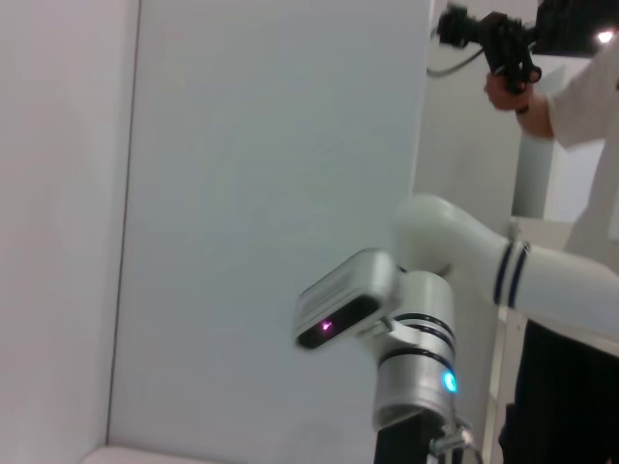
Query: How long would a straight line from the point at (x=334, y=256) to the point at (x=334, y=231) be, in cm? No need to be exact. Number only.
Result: 3
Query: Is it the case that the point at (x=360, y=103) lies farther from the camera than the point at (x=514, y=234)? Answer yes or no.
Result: no
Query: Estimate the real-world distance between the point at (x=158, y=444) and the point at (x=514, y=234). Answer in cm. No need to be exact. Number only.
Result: 145
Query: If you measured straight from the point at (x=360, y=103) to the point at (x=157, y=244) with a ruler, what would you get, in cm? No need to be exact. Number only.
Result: 34
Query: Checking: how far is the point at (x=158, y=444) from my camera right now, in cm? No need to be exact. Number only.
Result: 85
